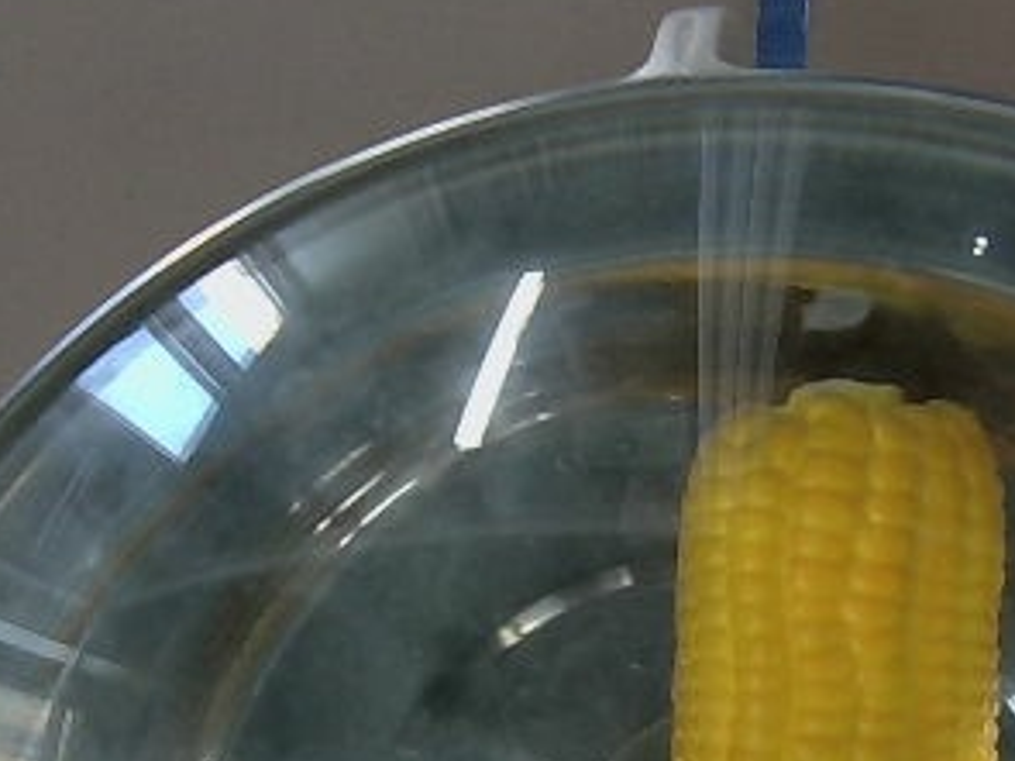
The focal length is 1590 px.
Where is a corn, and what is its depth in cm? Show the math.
Position in the image: (837, 597)
Endpoints: (675, 654), (994, 667)
Span in pixels = √((994 - 675)² + (667 - 654)²) = 319 px
True span ≈ 4.7 cm
Distance = focal length · true span / span in pixels = 1590 · 4.7 / 319 = 23.4 cm
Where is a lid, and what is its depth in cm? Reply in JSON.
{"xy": [235, 735], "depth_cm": 24.8}
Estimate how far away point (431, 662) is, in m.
0.273
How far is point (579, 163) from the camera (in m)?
0.191
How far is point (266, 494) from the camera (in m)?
0.225
